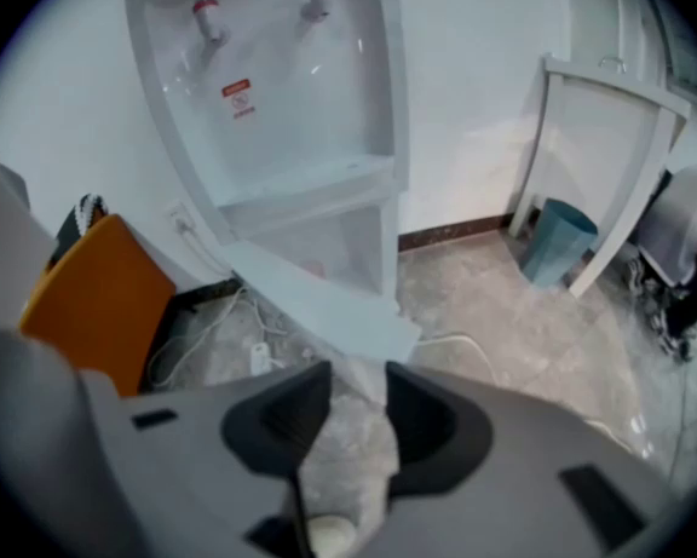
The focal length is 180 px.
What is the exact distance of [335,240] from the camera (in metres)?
0.533

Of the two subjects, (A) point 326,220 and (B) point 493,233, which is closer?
(A) point 326,220

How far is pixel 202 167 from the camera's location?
0.166m

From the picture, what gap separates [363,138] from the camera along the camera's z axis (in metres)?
0.214

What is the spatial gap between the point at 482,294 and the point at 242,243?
0.713 metres

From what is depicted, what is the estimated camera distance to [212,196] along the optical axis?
19.0 cm

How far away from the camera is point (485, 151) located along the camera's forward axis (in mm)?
466

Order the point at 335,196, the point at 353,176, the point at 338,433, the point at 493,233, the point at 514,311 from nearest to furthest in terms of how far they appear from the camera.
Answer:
the point at 353,176 → the point at 335,196 → the point at 338,433 → the point at 514,311 → the point at 493,233

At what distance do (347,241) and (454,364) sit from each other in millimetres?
469

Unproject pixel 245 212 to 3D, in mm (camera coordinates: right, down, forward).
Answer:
(-129, -82, 202)

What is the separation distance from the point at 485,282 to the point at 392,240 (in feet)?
1.583

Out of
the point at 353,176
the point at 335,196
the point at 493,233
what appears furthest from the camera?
the point at 493,233

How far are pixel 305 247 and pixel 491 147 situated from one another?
0.734 metres

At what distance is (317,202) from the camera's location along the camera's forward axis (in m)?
0.223

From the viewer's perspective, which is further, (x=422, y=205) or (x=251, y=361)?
(x=422, y=205)

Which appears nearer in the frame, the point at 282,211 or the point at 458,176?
the point at 282,211

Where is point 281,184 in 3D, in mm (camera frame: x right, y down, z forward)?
(-82, -114, 200)

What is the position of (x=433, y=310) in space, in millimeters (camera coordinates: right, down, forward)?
(278, 104, 560)

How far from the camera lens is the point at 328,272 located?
0.611 metres

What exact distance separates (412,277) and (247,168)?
61.0 cm

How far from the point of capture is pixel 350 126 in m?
0.199

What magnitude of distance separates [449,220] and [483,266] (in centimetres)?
23.4

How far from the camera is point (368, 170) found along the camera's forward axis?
0.658 feet
